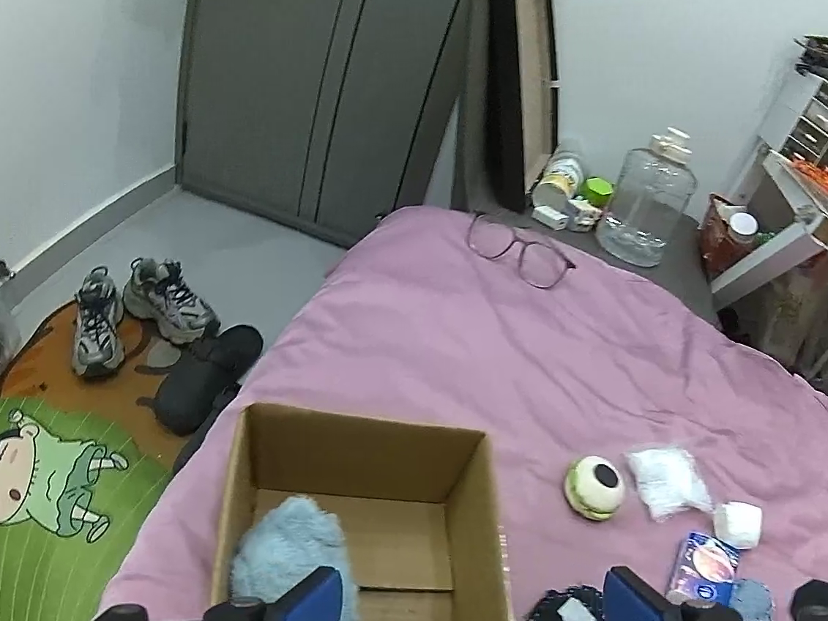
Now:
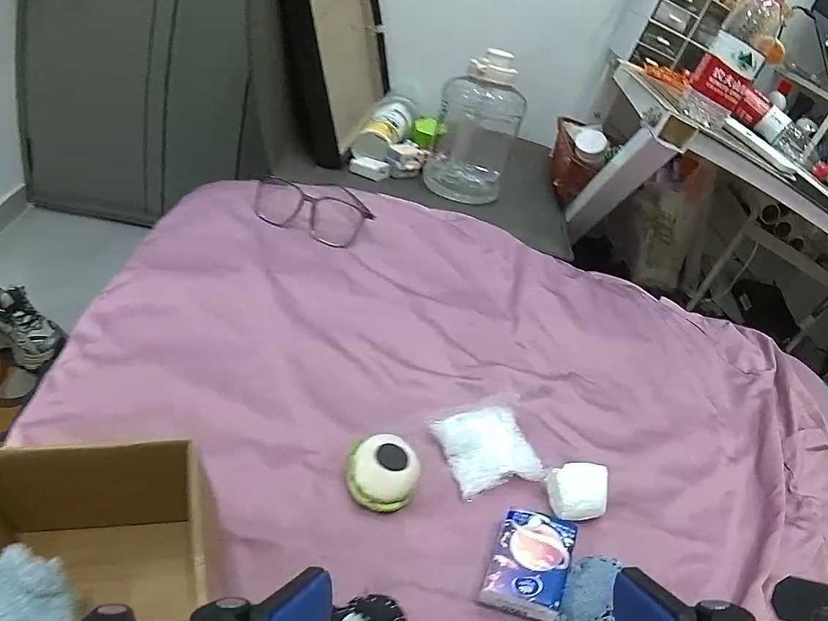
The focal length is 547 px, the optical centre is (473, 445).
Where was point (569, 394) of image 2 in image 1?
[728, 447]
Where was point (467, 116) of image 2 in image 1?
[646, 187]
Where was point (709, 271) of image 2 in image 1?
[823, 353]
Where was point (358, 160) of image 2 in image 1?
[539, 207]
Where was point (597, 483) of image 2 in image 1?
[754, 520]
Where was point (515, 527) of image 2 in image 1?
[696, 546]
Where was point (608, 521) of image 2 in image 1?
[756, 554]
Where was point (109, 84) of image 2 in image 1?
[279, 85]
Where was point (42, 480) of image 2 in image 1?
[323, 443]
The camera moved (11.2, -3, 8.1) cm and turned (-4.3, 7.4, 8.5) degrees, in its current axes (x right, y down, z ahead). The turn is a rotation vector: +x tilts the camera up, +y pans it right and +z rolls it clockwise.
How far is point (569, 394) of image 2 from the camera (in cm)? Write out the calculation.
In image 1: (728, 447)
Lens distortion: too large to triangulate
Depth ≈ 50.9 cm
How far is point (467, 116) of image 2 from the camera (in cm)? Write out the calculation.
In image 1: (646, 187)
Lens distortion: too large to triangulate
Depth ≈ 66.1 cm
